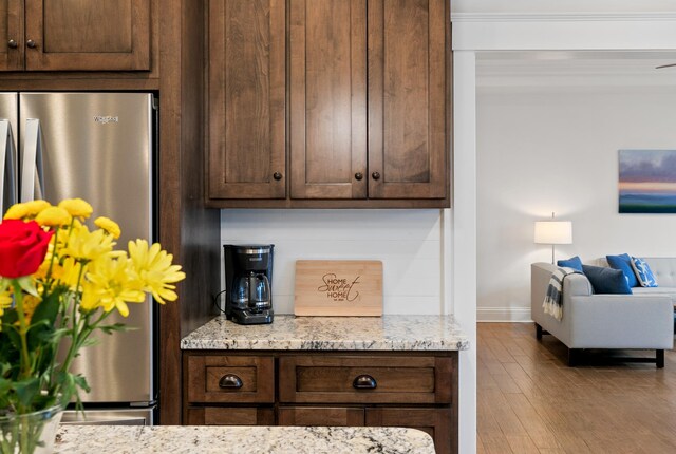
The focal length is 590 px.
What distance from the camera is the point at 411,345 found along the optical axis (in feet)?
6.93

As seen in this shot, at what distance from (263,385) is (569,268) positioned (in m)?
4.59

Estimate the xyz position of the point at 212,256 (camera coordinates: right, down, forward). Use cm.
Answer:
(-55, 13, 260)

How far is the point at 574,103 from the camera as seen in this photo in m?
7.46

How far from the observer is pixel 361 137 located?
242 cm

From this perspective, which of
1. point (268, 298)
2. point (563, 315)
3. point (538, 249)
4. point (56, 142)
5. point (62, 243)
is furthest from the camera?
point (538, 249)

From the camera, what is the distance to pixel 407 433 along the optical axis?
3.95 ft

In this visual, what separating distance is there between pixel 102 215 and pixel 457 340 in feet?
4.36

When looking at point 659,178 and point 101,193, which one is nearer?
point 101,193

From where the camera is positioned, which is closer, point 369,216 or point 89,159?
point 89,159

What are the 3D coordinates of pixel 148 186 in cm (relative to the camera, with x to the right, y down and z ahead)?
(-67, -14, 208)

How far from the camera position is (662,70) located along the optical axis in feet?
22.6

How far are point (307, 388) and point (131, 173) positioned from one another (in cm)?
99

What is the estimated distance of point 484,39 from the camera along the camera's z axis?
277 centimetres

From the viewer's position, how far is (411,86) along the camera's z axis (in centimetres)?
240

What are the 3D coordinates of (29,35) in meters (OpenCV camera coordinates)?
(-1.12, -0.69, 2.14)

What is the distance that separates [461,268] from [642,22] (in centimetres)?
145

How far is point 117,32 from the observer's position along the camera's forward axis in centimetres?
215

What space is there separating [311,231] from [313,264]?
0.17 m

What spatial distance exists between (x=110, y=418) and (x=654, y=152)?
7.41 metres

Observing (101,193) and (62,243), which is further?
(101,193)

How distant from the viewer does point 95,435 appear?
118 centimetres

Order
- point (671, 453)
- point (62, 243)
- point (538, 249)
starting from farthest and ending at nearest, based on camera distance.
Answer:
point (538, 249) → point (671, 453) → point (62, 243)
